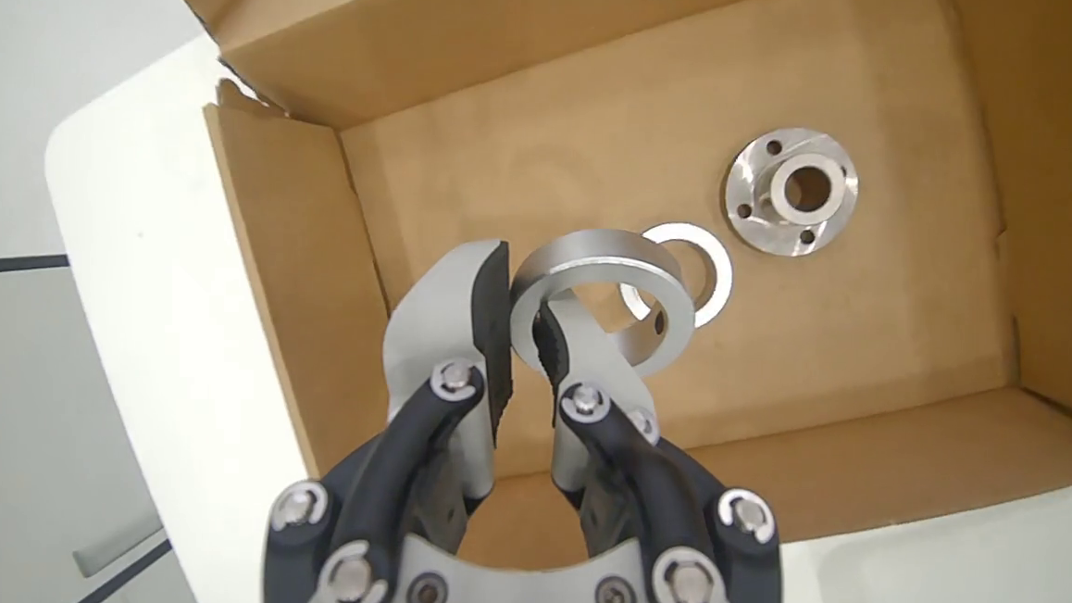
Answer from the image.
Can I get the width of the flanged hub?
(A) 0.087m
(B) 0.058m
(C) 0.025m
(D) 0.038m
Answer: (B) 0.058m
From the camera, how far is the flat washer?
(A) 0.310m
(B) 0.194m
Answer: (B) 0.194m
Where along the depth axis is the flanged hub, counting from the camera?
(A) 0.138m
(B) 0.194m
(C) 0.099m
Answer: (B) 0.194m
